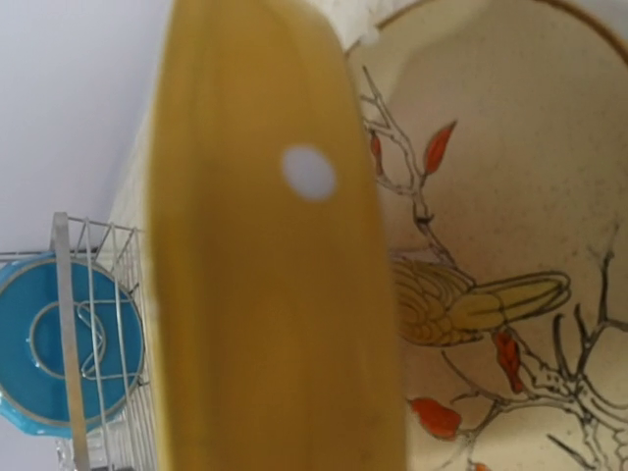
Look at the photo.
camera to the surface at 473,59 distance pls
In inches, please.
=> 6.2in
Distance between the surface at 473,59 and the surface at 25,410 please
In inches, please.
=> 18.5in
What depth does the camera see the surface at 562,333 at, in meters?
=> 0.136m
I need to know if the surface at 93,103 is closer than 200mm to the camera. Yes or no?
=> no
